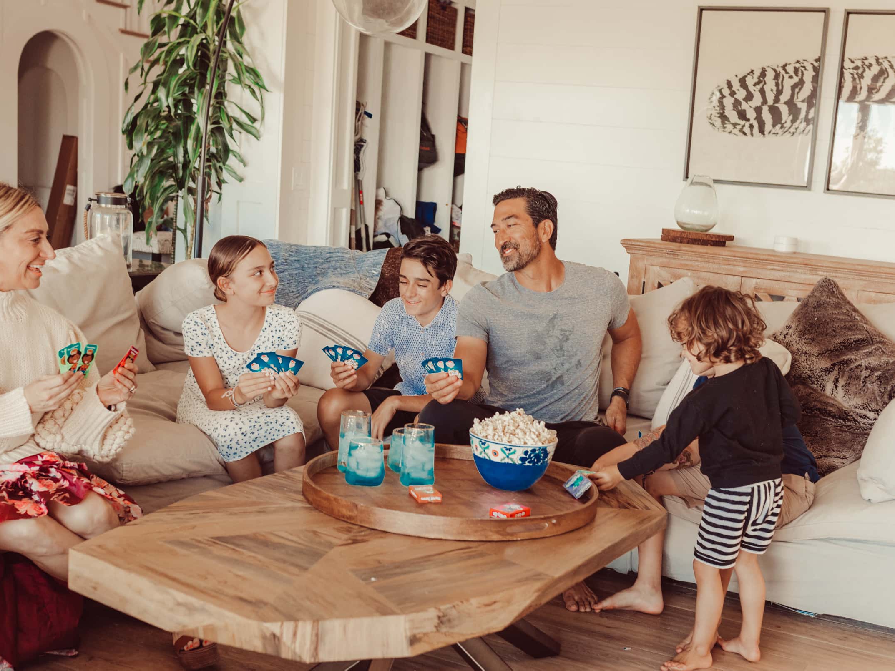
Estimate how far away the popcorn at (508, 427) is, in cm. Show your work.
Edges: (469, 428), (556, 433)
Physical size ≈ 17.7 cm
Size in pixels = sqrt((556 - 469)^2 + (433 - 428)^2) = 87 px
Focal length ≈ 940 px
Distance from the camera = focal length * physical size / size in pixels = 940 * 17.7 / 87 = 191.2 cm
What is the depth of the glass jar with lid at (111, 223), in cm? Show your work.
Edges: (125, 194), (125, 263)
Physical size ≈ 27.5 cm
Size in pixels = 263 - 194 = 69 px
Distance from the camera = focal length * physical size / size in pixels = 940 * 27.5 / 69 = 374.6 cm
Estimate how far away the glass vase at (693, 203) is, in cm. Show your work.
Edges: (696, 174), (696, 231)
Physical size ≈ 27.1 cm
Size in pixels = 231 - 174 = 57 px
Distance from the camera = focal length * physical size / size in pixels = 940 * 27.1 / 57 = 446.9 cm
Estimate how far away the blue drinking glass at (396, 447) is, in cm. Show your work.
Edges: (397, 427), (393, 471)
Physical size ≈ 9.4 cm
Size in pixels = sqrt((397 - 393)^2 + (471 - 427)^2) = 44 px
Distance from the camera = focal length * physical size / size in pixels = 940 * 9.4 / 44 = 200.8 cm
